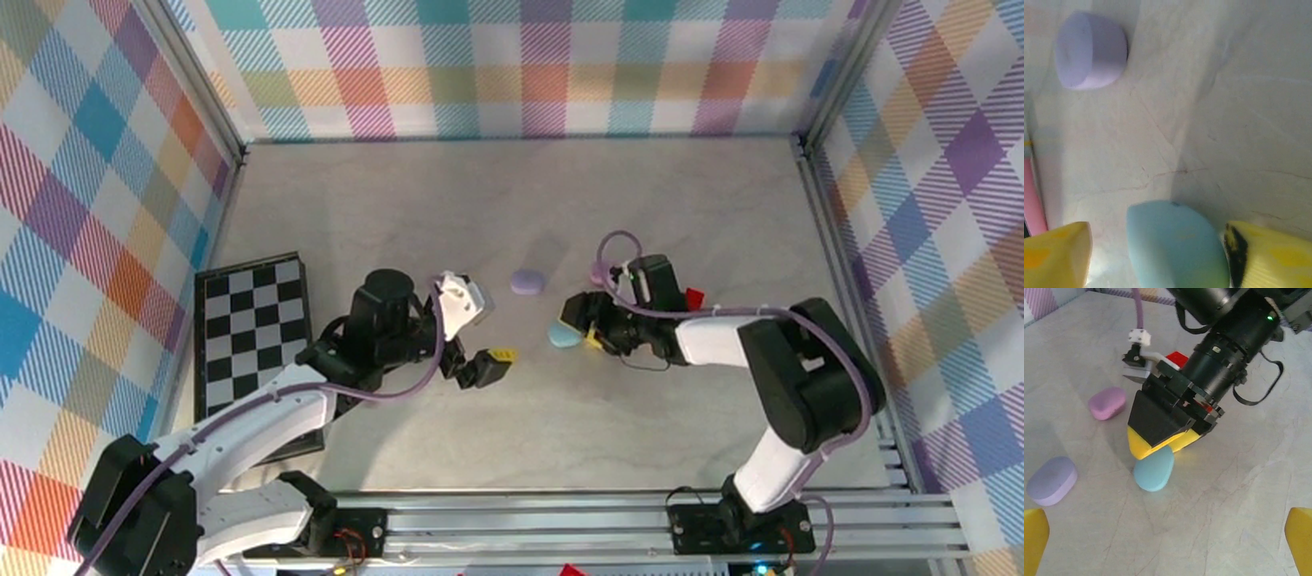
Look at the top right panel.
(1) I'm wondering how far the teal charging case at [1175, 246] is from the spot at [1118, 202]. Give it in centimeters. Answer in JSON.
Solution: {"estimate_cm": 9.5}
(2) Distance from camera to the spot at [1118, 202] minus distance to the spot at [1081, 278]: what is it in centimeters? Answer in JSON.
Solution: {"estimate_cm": 8.9}
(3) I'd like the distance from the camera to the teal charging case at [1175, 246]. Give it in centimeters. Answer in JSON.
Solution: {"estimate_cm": 8.6}
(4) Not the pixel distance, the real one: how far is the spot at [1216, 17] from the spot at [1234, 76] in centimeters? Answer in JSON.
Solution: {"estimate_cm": 2.5}
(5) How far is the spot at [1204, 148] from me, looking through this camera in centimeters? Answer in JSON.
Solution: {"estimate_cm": 10.6}
